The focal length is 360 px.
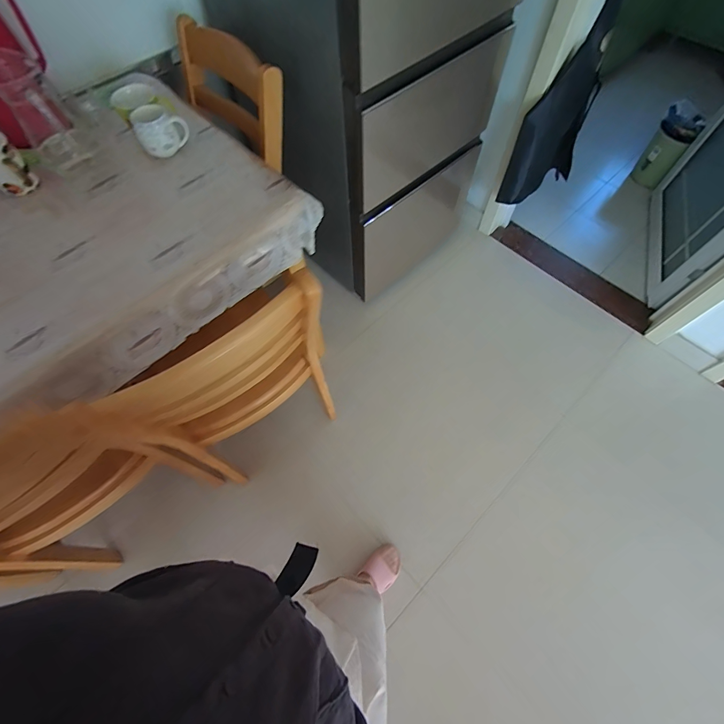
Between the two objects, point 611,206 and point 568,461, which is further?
point 611,206

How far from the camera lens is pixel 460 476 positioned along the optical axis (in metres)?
1.308

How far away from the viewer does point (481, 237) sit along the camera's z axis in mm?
1749

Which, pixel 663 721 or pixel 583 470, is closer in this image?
pixel 663 721

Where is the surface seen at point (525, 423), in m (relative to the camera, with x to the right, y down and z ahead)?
(0.643, 0.242, 1.400)

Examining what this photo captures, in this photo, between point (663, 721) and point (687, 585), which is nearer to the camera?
point (663, 721)

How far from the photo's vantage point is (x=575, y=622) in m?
1.330

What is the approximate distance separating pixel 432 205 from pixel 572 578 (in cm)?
173.5

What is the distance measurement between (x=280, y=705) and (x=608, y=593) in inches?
63.08

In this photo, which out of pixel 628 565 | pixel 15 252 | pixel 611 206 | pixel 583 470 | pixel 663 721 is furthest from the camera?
pixel 611 206

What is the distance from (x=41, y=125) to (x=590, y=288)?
1.923 metres

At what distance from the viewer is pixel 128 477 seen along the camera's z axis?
2.955 feet

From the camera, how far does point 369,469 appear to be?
4.483ft

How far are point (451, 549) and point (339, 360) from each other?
31.39 inches

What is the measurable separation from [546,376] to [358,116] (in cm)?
122.4

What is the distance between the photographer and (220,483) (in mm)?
1292

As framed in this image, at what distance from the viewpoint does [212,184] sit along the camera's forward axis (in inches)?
33.21

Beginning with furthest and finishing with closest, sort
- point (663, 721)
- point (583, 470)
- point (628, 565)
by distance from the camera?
point (583, 470)
point (628, 565)
point (663, 721)

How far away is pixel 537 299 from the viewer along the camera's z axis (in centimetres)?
165.6

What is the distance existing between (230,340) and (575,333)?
59.97 inches

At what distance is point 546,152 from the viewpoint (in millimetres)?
1356

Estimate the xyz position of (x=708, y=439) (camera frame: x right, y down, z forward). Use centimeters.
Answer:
(141.7, 31.6, 146.1)

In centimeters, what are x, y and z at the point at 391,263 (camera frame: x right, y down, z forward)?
(15.8, -53.3, 194.1)
